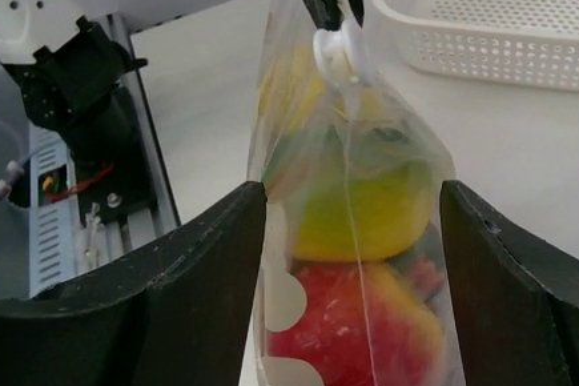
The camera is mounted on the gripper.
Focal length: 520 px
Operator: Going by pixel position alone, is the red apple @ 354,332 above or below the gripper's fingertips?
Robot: Below.
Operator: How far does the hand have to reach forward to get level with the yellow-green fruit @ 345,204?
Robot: 0.007 m.
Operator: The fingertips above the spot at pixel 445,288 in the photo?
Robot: Yes.
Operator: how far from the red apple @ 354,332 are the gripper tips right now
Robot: 0.055 m.
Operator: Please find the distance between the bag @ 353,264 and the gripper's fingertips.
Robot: 0.036 m.
